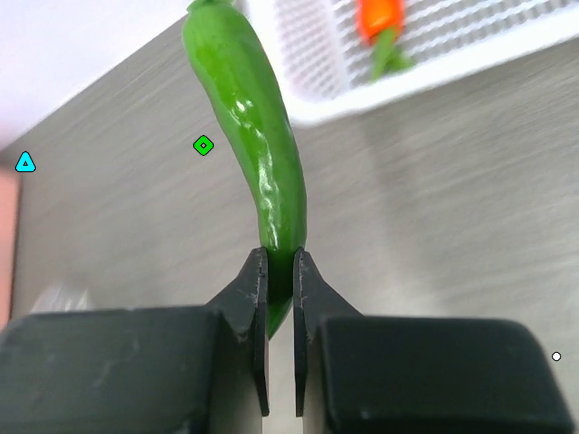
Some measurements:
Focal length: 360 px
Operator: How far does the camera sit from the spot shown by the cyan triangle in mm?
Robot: 579 millimeters
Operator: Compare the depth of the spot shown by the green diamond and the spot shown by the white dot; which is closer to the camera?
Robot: the spot shown by the white dot
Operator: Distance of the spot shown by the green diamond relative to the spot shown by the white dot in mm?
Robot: 420 millimeters
